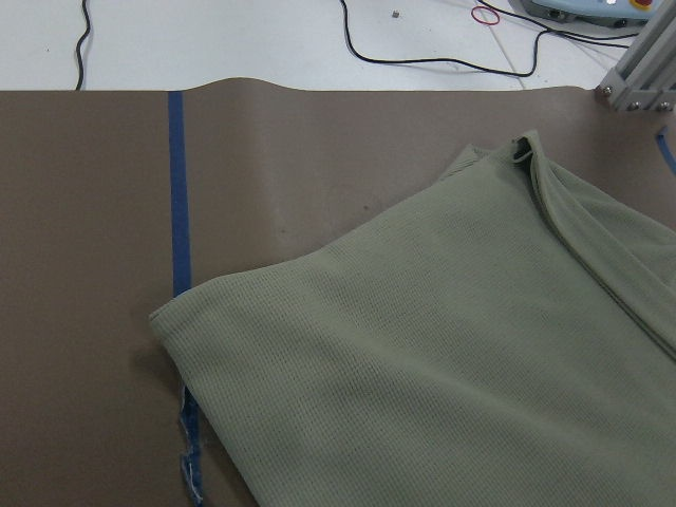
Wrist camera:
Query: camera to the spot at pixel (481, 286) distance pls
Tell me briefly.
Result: I'd say 0.312 m.
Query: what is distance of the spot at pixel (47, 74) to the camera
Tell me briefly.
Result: 0.492 m, roughly.
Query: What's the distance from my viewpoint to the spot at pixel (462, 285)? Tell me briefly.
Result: 0.310 m from the camera.
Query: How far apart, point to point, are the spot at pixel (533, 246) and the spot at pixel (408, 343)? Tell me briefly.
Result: Roughly 0.123 m in a straight line.
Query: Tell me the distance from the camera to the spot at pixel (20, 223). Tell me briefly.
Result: Roughly 0.283 m.
